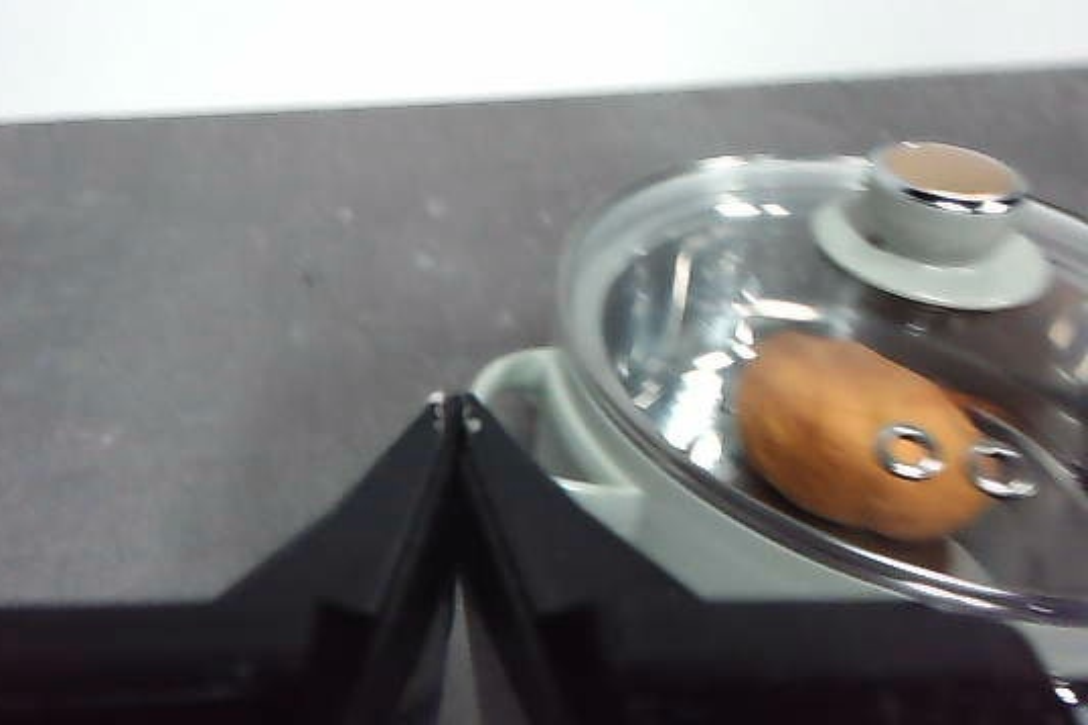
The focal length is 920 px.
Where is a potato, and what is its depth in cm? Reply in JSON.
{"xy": [845, 432], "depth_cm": 31.1}
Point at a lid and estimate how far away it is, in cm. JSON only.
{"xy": [805, 341], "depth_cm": 36.5}
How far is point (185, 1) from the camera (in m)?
0.74
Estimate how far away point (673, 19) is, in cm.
82.9
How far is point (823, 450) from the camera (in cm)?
31.2
